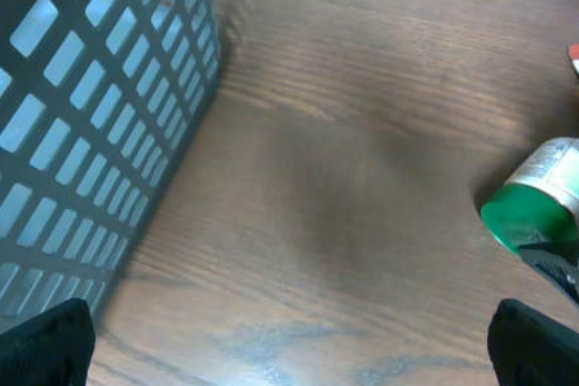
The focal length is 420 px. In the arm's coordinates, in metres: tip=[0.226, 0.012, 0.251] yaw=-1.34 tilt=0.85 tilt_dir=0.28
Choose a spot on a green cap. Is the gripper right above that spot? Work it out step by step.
Green cap: pixel (524, 216)
Going straight down, the gripper lands at: (304, 339)
Offset right in the image ≈ 0.161 m
Offset up in the image ≈ 0.081 m
Image right, in the arm's axes = (cos(yaw), sin(yaw)) = (cos(-1.34), sin(-1.34)) = (0.229, -0.973)
Image up, in the arm's axes = (-sin(yaw), cos(yaw)) = (0.973, 0.229)
Move = offset right × image right + offset up × image up = 0.161 × (0.229, -0.973) + 0.081 × (0.973, 0.229) = (0.116, -0.138) m
Goal = tip + move = (0.226, 0.012) + (0.116, -0.138) = (0.342, -0.126) m
Length of the move = √(0.116² + (-0.138)²) = 0.180 m
Lined up (within 0.02 m)? 0.180 ≥ 0.02, so no
